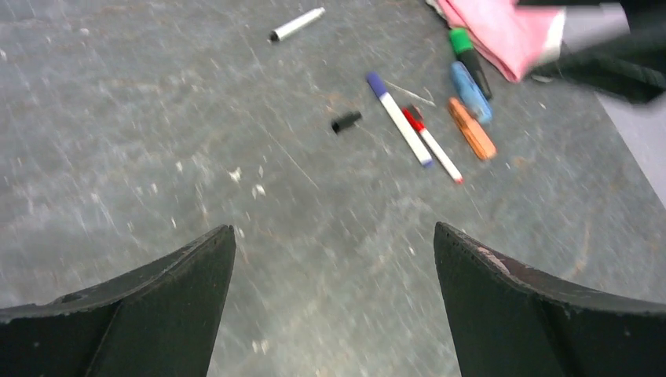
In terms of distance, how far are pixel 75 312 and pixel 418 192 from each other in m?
0.331

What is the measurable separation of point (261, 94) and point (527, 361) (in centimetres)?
31.2

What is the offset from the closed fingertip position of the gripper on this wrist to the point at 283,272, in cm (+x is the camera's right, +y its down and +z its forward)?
(-4.4, 5.2, 13.8)

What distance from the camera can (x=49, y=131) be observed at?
0.257 meters

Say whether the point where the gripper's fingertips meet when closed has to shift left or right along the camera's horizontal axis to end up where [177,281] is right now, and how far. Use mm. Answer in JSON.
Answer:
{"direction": "left", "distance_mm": 43}

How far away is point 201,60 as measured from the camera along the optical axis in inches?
12.63

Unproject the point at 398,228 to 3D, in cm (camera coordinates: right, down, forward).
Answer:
(6.0, 3.9, 34.1)

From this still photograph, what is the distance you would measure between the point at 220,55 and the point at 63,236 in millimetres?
204

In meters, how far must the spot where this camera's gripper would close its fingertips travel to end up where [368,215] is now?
0.186

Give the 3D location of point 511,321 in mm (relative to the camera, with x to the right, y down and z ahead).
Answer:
(43, 33, 83)

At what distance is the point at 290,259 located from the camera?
29.2 cm

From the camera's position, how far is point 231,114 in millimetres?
314

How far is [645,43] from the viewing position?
183 millimetres

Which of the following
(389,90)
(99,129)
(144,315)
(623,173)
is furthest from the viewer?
(623,173)

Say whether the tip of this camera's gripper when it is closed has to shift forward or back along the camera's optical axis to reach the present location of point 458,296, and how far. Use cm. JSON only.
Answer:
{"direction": "back", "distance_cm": 3.0}

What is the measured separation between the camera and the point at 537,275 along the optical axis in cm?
9.0

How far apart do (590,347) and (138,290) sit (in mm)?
93

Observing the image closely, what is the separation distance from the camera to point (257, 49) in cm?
34.7

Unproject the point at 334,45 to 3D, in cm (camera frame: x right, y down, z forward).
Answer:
(-0.5, -16.4, 38.6)

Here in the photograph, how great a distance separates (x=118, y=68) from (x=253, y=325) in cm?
24.6

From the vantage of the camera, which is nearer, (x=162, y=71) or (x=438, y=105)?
(x=162, y=71)

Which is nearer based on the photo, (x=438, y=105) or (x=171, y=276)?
(x=171, y=276)

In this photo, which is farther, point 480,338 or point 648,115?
point 648,115

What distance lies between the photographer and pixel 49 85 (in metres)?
0.267

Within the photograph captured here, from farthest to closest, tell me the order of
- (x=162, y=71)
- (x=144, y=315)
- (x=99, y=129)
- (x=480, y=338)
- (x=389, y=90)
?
(x=389, y=90), (x=162, y=71), (x=99, y=129), (x=480, y=338), (x=144, y=315)

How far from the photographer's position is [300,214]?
30.8cm

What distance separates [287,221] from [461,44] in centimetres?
33.8
